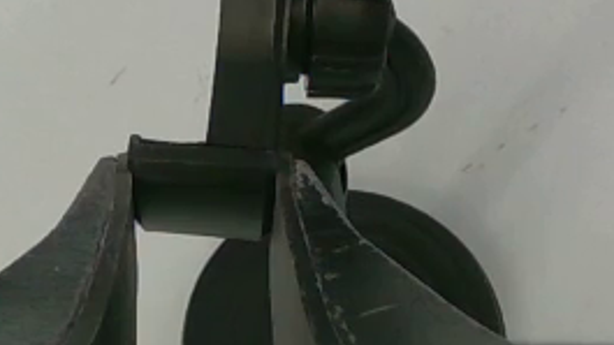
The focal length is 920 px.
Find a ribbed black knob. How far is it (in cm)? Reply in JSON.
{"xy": [353, 15], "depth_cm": 15.2}
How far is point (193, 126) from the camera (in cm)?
39.1
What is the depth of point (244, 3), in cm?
14.7
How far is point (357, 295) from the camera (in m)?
0.089
